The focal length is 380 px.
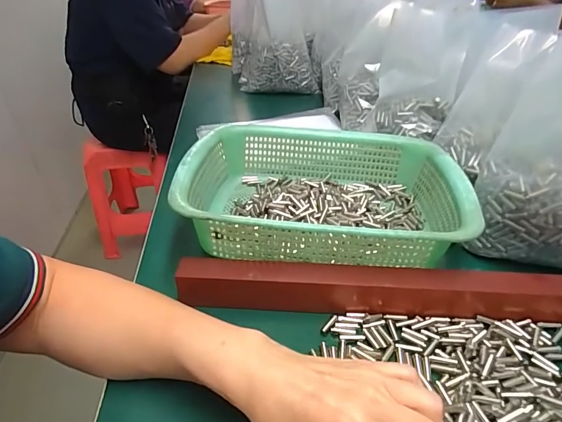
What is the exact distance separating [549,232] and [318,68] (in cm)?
63.9

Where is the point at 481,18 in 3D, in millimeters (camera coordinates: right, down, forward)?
(270, -259, 507)

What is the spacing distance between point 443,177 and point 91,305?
14.65 inches

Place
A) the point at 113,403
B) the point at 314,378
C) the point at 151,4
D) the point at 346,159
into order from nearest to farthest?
the point at 314,378 < the point at 113,403 < the point at 346,159 < the point at 151,4

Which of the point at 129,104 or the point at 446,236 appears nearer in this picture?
the point at 446,236

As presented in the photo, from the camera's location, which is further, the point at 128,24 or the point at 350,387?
the point at 128,24

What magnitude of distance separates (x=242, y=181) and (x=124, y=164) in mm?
968

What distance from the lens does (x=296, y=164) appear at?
1.707 ft

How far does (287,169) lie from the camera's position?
0.524m

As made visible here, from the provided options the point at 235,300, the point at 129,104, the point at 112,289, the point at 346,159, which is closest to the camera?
the point at 112,289

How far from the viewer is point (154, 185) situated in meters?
1.742

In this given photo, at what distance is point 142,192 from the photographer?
1783mm

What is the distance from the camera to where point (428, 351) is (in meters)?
0.307

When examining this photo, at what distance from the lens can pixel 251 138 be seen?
506mm

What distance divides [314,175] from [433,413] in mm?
354

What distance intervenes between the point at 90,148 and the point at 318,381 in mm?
1363

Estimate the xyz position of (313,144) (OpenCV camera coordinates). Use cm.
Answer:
(4.4, -8.8, 50.5)

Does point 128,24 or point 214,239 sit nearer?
point 214,239

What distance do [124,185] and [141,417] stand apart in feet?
5.329

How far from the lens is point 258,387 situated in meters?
0.227

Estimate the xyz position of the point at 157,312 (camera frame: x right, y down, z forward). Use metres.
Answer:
(-0.092, 0.075, 0.281)

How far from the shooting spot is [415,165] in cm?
48.5

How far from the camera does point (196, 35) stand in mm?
1213
